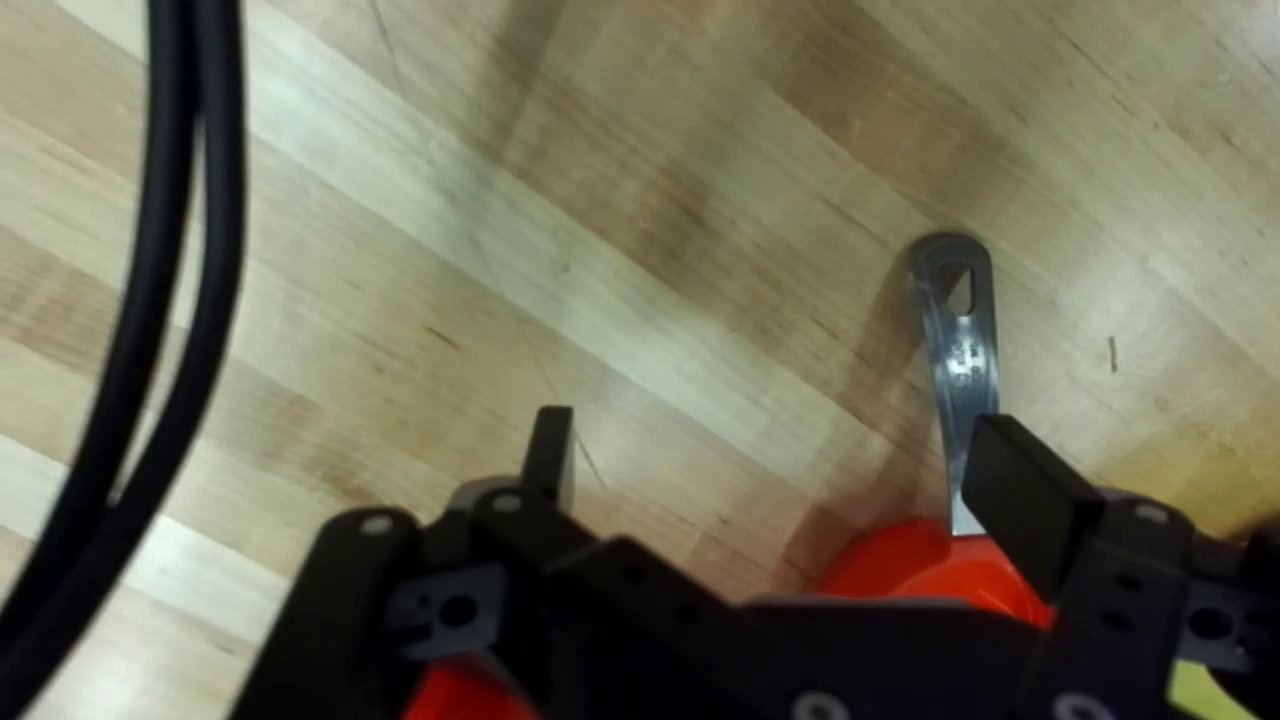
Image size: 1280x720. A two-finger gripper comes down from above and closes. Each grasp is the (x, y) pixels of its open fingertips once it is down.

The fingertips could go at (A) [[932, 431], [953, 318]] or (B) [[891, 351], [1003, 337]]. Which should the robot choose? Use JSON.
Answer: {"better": "B", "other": "finger_hits_object"}

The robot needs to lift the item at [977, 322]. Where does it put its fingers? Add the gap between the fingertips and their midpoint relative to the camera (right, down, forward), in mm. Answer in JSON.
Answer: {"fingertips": [[871, 348], [1018, 339]], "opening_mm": 40, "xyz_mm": [80, -4, 194]}

